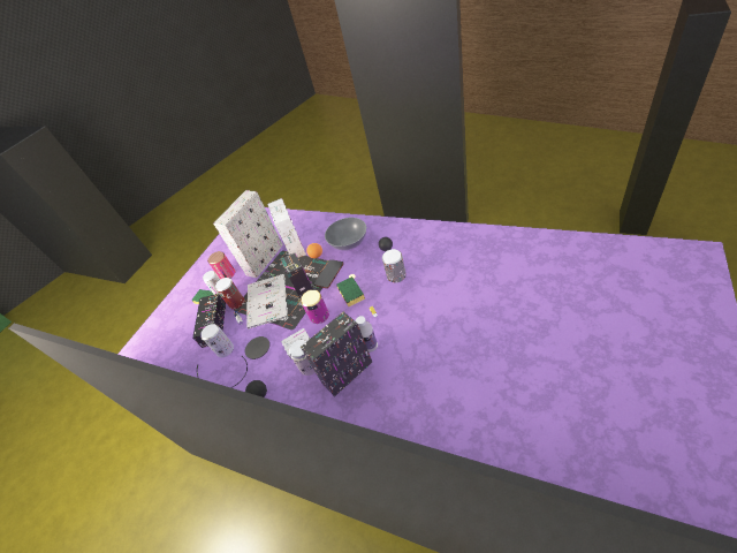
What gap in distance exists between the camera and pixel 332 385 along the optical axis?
47.77 inches

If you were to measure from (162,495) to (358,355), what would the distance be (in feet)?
4.540

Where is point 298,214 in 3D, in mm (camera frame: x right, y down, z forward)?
(-335, -296, 1946)

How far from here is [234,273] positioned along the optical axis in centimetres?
173.9

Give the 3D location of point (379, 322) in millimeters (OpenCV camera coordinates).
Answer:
(38, 158, 1411)

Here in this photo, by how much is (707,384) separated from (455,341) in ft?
2.145

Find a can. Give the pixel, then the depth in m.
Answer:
(229, 293), 1.533 m

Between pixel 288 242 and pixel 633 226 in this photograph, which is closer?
pixel 288 242

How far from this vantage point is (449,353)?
1.271 meters

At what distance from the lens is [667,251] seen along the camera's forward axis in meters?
1.358

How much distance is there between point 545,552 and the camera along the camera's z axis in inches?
37.05

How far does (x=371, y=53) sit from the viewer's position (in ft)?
6.828

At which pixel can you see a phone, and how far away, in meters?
(328,273), 1.615 meters

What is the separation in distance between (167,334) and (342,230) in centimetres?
81.5

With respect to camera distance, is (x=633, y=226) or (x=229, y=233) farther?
(x=633, y=226)

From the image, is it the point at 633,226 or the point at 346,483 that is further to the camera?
the point at 633,226

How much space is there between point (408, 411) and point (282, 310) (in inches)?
24.60

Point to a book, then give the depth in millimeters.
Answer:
(266, 301), 1581 millimeters

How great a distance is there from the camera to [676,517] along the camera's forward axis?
88.3cm

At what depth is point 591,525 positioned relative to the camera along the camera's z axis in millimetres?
690
